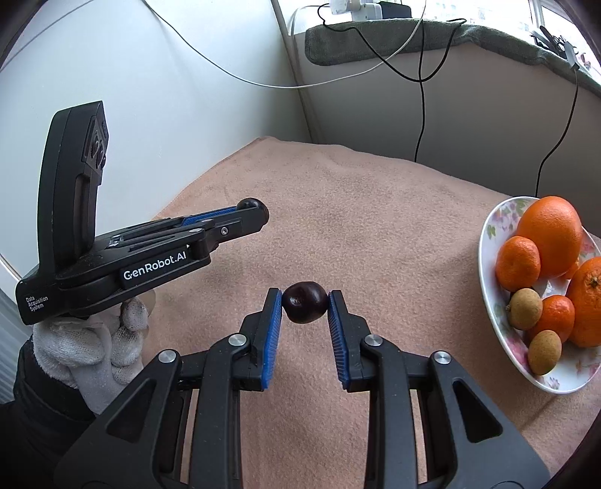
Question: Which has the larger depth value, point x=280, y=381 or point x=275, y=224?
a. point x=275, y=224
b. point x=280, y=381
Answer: a. point x=275, y=224

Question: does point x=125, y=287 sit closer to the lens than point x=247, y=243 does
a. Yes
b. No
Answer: a. Yes

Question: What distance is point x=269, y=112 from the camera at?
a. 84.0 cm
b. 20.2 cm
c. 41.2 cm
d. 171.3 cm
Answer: c. 41.2 cm

